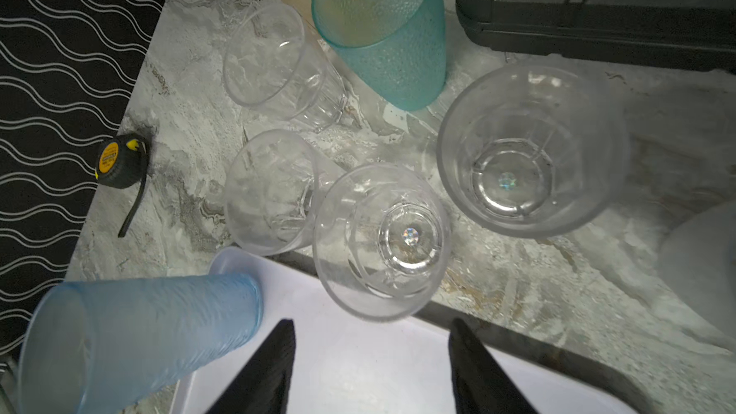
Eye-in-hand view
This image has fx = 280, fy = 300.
**Question:** Switching sharp focus from the tape measure to the tall blue tumbler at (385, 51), should the focus distance move nearer or farther?
**Answer:** nearer

**Question:** Suppose the tall blue tumbler leans over sideways onto the tape measure. Which side of the tall blue tumbler should be propped, right or left, camera's view?
**Answer:** left

**Question:** Calling sorted(objects, key=lambda o: o.y) on pixel coordinates with y pointing down, which is first, the tall blue tumbler or the tape measure?
**Answer:** the tall blue tumbler

**Question:** If a depth map placed the tape measure at the distance where the tall blue tumbler really is, would the mapped distance for the tape measure be too low or too high?
**Answer:** too low

**Question:** Answer false or true: the tape measure is to the right of the tall blue tumbler.
**Answer:** false

